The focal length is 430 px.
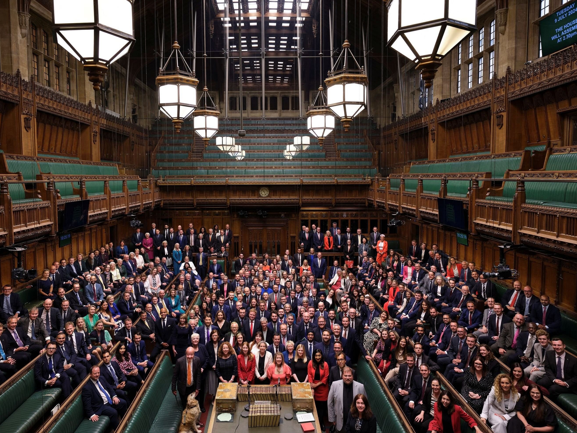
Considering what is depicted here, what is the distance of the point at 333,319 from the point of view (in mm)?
8435

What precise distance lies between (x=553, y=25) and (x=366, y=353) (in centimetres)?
968

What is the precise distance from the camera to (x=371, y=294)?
12.1m

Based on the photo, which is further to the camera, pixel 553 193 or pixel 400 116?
pixel 400 116

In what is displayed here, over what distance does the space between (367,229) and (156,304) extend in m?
11.7

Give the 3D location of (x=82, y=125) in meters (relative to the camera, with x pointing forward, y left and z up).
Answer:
(16.33, 8.06, 3.58)

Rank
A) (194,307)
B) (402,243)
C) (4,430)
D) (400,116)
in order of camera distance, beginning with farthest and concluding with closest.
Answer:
(400,116) → (402,243) → (194,307) → (4,430)

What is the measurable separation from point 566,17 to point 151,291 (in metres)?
12.4

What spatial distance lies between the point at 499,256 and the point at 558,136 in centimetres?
378

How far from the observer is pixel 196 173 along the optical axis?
19.7 m

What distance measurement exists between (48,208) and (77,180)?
5.82 ft

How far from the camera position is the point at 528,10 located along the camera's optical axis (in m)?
12.8

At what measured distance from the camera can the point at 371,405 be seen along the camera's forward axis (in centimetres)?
676

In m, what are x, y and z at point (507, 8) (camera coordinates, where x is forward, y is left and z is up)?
(13.25, -6.60, 6.28)

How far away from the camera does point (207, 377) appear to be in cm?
717

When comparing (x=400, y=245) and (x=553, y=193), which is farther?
(x=400, y=245)

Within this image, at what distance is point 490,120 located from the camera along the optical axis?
1377 cm

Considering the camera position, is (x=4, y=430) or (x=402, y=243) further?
(x=402, y=243)

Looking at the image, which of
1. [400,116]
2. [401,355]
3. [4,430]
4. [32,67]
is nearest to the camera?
[4,430]

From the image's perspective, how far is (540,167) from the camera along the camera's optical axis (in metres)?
10.3

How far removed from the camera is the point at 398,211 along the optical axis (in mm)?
14309

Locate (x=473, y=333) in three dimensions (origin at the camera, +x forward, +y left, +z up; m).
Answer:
(7.59, -3.20, -2.03)

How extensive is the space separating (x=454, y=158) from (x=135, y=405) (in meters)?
12.4
